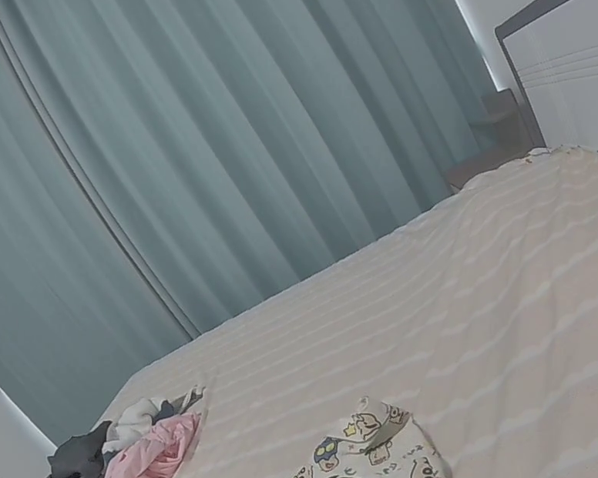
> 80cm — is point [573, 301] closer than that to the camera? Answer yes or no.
yes
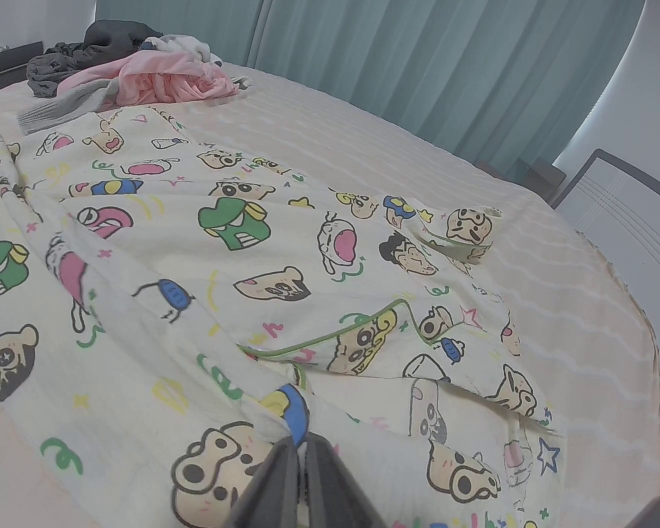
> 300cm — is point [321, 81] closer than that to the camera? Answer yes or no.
yes
